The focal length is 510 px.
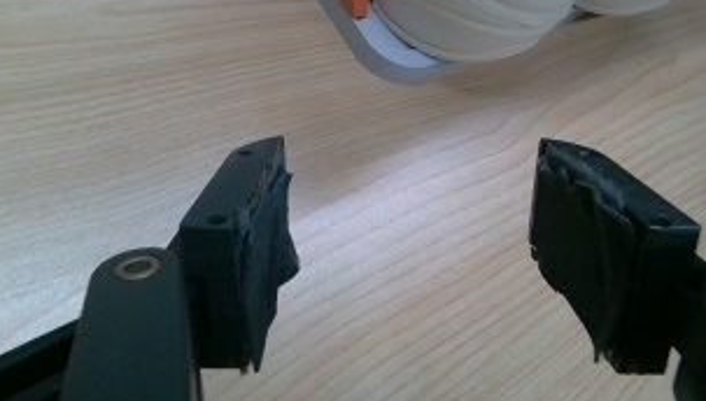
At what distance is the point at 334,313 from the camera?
170 mm

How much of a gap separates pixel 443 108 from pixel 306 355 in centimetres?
12.2

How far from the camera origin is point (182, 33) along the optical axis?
191 mm

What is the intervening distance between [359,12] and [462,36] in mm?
44

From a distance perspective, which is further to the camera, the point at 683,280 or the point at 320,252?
the point at 320,252

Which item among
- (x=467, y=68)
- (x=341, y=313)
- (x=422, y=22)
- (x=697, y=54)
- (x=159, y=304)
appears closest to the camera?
(x=159, y=304)

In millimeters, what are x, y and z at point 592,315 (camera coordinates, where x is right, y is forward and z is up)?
(40, 85, -19)

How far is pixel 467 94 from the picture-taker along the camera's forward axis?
0.757 ft

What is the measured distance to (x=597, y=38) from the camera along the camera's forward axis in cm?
28.5

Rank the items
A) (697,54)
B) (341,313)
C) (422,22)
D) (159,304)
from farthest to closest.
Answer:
(697,54), (422,22), (341,313), (159,304)

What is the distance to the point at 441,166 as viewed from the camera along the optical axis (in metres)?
0.210

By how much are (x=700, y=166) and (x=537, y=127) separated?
11.0 cm

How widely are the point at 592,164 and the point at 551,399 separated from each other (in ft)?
0.419

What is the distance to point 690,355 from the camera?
0.234 ft

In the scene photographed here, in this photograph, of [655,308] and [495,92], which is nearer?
[655,308]

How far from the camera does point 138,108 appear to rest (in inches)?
6.82

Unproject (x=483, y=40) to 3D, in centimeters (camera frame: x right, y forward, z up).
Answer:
(5.2, 19.8, 6.4)

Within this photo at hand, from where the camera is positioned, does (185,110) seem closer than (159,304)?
No

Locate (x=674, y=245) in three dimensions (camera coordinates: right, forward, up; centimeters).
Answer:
(4.6, 7.2, -0.6)

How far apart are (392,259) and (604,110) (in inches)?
6.18

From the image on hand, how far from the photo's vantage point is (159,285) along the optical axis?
68 millimetres

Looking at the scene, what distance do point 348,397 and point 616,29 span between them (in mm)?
268

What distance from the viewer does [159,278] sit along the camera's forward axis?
0.226ft
